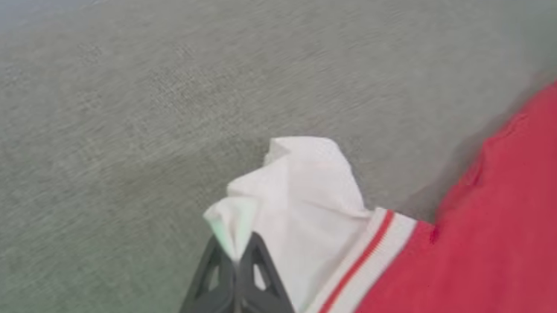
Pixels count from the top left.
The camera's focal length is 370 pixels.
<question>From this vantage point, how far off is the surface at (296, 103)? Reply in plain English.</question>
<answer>8 in, roughly.</answer>
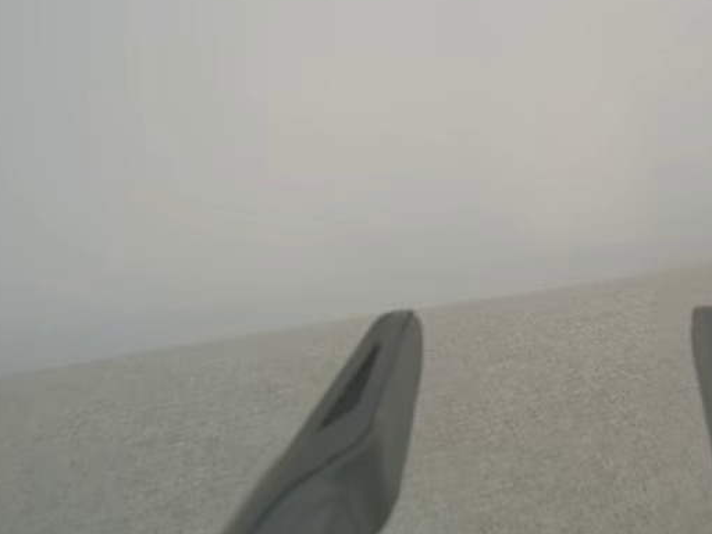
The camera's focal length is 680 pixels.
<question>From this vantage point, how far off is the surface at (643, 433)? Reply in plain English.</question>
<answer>10 in, roughly.</answer>
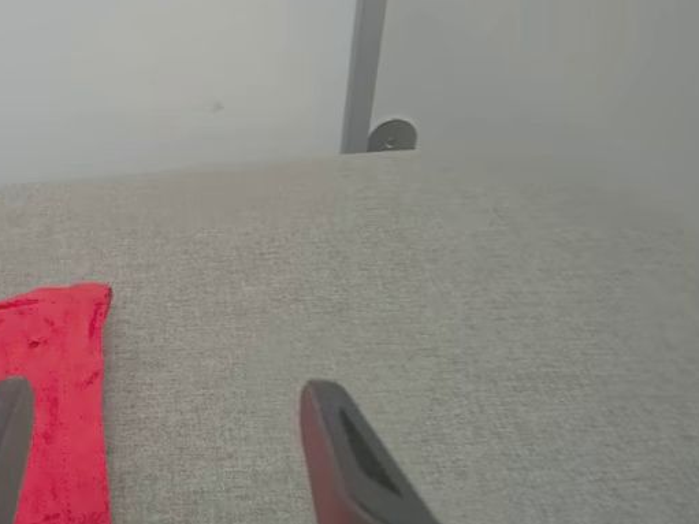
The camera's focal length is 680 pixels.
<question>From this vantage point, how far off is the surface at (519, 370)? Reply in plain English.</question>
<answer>11 in, roughly.</answer>
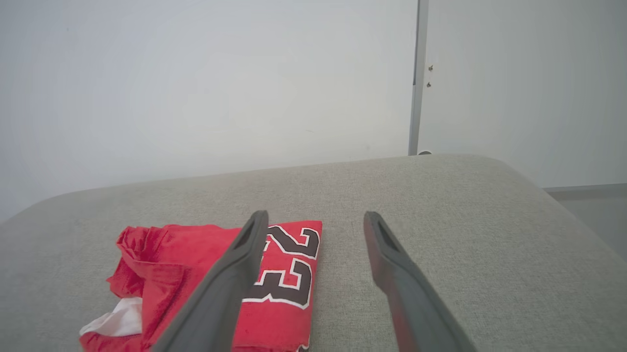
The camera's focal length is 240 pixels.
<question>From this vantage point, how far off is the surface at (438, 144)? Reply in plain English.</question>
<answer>24 in, roughly.</answer>
